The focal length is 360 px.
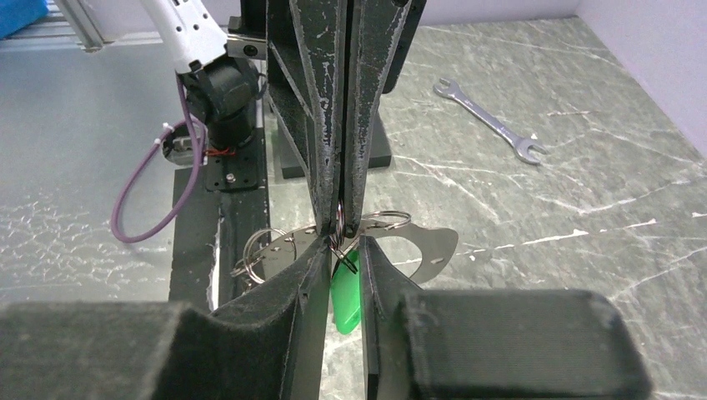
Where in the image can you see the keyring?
[390, 214]

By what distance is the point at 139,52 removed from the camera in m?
0.65

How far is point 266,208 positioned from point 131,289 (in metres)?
0.18

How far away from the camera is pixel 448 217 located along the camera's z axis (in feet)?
1.65

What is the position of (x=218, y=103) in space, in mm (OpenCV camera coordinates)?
(-170, -114, 433)

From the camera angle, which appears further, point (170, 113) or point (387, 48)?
point (170, 113)

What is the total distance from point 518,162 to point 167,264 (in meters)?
0.52

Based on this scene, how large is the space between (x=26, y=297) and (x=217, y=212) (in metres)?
0.23

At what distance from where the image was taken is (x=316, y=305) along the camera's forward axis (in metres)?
0.10

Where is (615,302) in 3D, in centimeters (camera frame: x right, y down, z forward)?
(32.0, 13.0, 44.8)

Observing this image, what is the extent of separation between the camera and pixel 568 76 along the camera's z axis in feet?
2.24

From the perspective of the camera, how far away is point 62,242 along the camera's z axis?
44.8cm

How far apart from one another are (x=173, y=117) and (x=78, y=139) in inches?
5.39

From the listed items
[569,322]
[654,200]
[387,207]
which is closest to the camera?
[569,322]

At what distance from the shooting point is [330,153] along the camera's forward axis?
0.392 feet

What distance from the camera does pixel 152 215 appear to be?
475 millimetres

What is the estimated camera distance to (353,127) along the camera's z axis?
0.12 meters

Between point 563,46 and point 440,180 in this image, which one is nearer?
point 440,180
